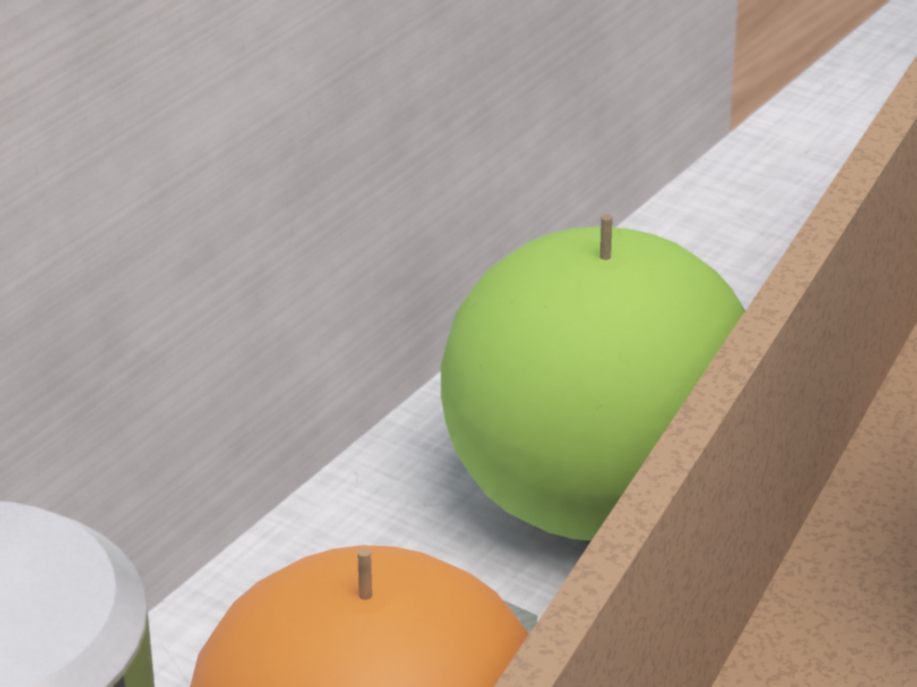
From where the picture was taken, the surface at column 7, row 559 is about 36.1 cm away.
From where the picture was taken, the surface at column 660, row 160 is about 116.1 cm away.
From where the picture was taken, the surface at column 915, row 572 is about 56.5 cm away.
